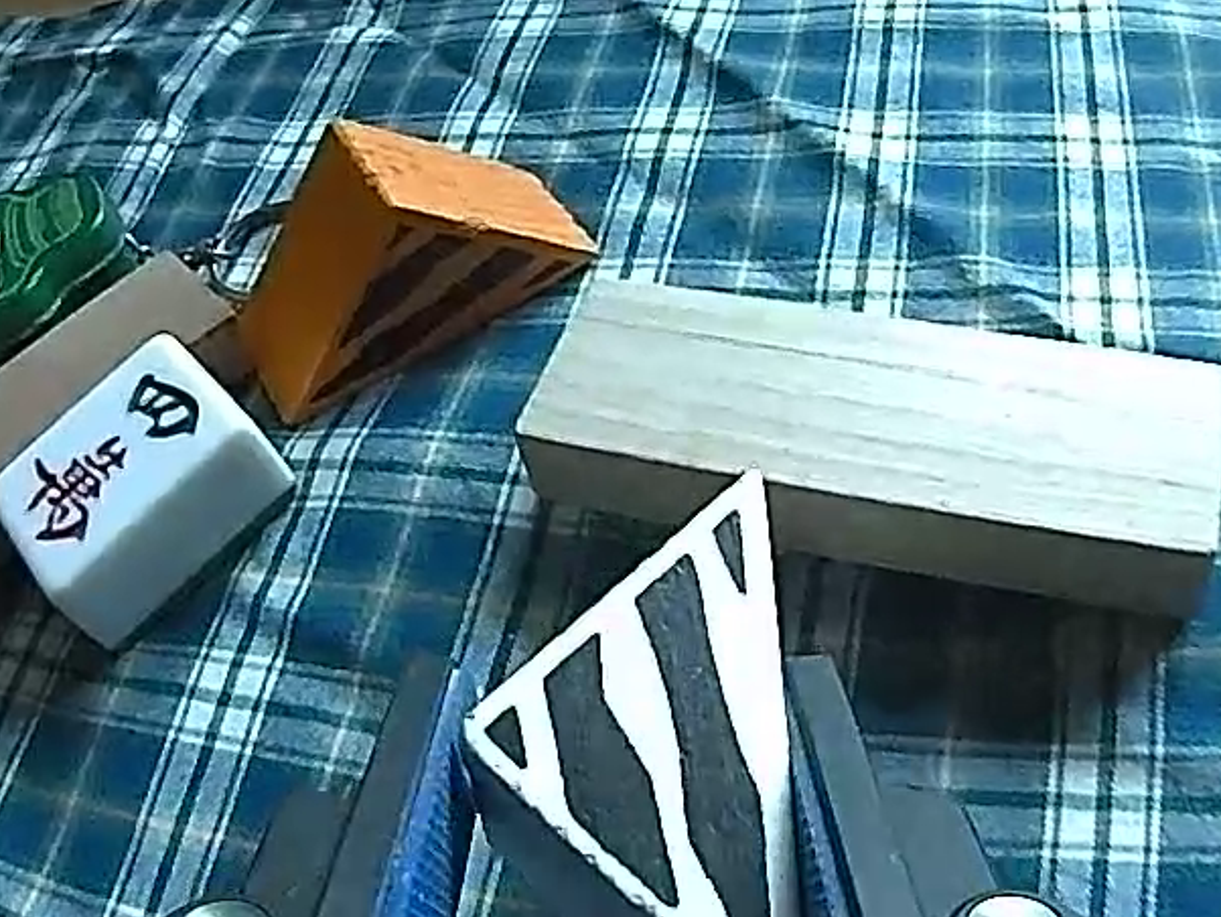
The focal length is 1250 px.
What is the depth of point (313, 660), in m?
0.163
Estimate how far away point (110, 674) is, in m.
0.167
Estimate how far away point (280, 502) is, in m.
0.177
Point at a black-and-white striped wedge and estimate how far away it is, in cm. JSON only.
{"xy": [672, 769], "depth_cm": 10.1}
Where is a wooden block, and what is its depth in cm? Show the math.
Pixel: (875, 445)
Edges: (852, 564), (901, 319)
Size in pixels = sqrt((901 - 852)**2 + (564 - 319)**2) = 250 px
True size ~ 3.3 cm
Distance = focal length * true size / size in pixels = 1250 * 3.3 / 250 = 16.5 cm
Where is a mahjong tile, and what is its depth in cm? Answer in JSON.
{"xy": [138, 506], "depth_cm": 16.3}
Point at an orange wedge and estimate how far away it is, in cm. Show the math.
Pixel: (412, 272)
Edges: (324, 132), (442, 349)
Size in pixels = sqrt((442 - 324)**2 + (349 - 132)**2) = 247 px
True size ~ 4.0 cm
Distance = focal length * true size / size in pixels = 1250 * 4.0 / 247 = 20.2 cm
